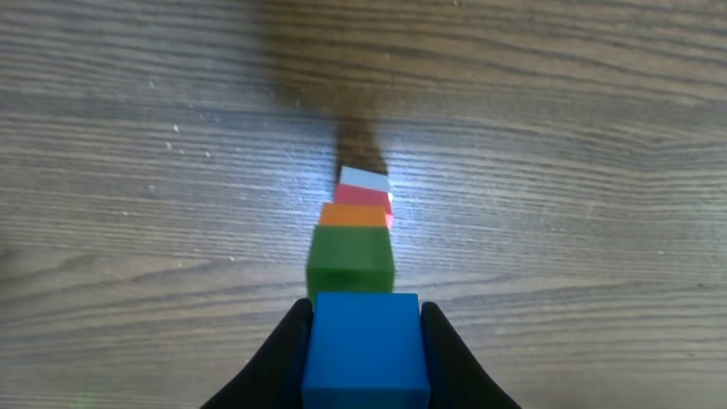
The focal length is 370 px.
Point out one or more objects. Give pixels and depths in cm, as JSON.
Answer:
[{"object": "blue cube", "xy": [366, 352], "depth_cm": 7.7}]

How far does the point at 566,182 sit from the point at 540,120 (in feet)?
0.131

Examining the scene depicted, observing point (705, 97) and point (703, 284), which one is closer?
point (705, 97)

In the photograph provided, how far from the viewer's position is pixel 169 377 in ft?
0.865

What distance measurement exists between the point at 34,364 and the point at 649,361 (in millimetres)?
432

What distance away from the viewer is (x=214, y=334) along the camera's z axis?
0.248 m

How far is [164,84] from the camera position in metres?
0.184

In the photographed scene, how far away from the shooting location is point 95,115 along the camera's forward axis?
18.9cm

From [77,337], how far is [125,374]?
4.1 centimetres

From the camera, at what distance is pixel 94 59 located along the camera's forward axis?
179mm

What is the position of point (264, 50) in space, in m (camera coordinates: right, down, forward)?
(-0.047, -0.077, 0.180)

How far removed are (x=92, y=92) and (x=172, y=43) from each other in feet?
0.162

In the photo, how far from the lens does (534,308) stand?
0.794 ft

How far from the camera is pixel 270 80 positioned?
185 millimetres

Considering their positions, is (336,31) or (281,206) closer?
(336,31)

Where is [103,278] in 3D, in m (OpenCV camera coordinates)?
(-0.160, 0.044, 0.229)

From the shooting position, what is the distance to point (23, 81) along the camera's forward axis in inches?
7.19

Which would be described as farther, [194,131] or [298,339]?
[194,131]
